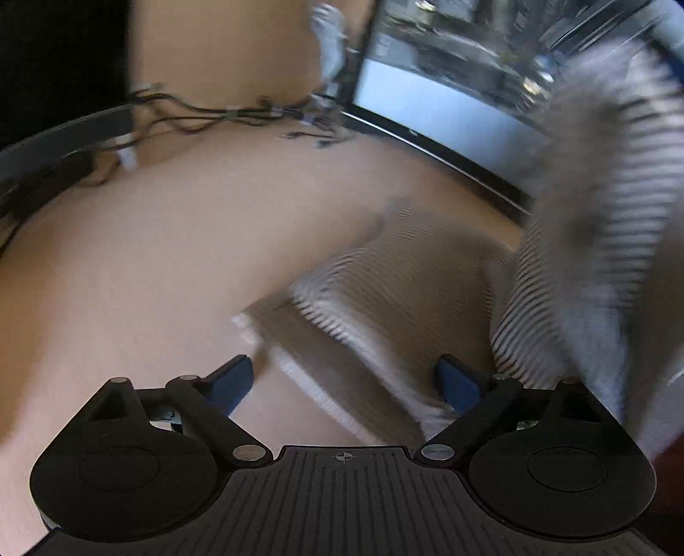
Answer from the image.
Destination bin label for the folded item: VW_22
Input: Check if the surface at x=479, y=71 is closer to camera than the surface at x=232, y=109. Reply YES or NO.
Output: YES
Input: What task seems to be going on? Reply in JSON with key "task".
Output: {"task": "handling or folding striped fabric"}
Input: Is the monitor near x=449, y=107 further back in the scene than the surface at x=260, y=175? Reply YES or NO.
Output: YES
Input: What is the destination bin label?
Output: VW_22
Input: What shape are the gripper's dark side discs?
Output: They are round.
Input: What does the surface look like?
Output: It is a plain, light tan tabletop.
